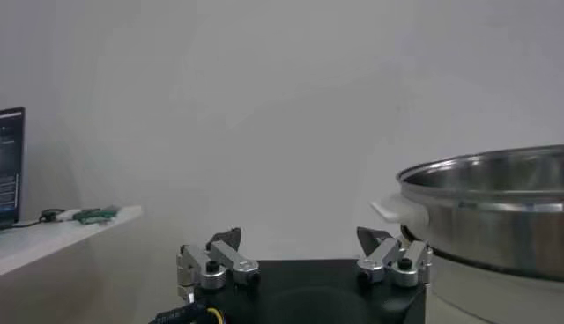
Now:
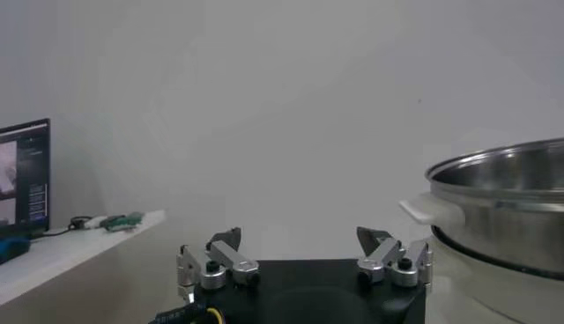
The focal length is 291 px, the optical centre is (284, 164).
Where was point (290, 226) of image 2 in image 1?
[268, 225]
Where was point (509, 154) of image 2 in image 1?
[475, 162]
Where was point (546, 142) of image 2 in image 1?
[506, 151]
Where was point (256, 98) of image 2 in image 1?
[240, 97]
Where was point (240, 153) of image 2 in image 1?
[221, 151]
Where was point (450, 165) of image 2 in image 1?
[420, 170]
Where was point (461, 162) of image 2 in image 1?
[430, 167]
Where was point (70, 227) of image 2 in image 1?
[41, 219]
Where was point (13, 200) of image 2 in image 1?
out of view
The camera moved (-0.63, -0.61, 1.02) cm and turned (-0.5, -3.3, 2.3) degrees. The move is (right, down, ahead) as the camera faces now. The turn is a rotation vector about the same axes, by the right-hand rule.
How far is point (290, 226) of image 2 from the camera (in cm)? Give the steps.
Match in image 1: (268, 225)
Lens distortion: small
Without the rotation = (268, 225) rotated by (0.5, 3.3, -2.3) degrees = (287, 223)
Parallax in x = 287 - 290 = -3 px, too small to triangulate
Depth by eye ≈ 67.4 cm
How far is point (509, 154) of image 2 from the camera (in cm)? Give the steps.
Match in image 1: (475, 162)
Lens distortion: small
Without the rotation = (475, 162) rotated by (0.5, 3.3, -2.3) degrees = (500, 151)
Parallax in x = 500 - 509 = -9 px, too small to triangulate
Depth by eye ≈ 43.1 cm
